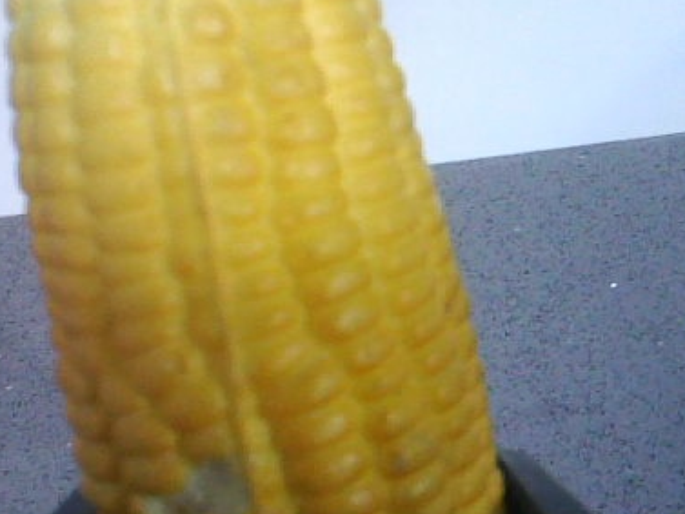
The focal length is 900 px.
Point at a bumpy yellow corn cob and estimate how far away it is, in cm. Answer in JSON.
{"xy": [269, 371], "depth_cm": 8.7}
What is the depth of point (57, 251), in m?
0.090
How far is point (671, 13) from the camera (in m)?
0.530
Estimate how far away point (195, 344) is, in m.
0.087
